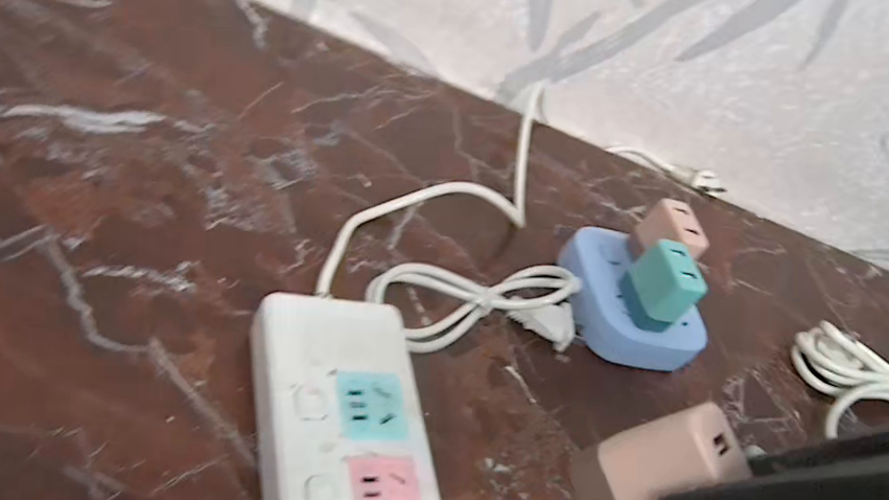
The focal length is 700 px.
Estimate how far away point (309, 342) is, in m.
0.35
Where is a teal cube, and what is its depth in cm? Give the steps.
Position in the image: (665, 279)
Edge pixels: (634, 311), (691, 257)
Size in the image = sqrt((691 - 634)^2 + (311 - 257)^2) = 79 px
Real size: about 4.9 cm
Distance from the camera = focal length * real size / size in the image = 700 * 4.9 / 79 = 43.4 cm
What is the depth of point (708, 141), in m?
0.72
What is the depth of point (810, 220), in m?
0.79
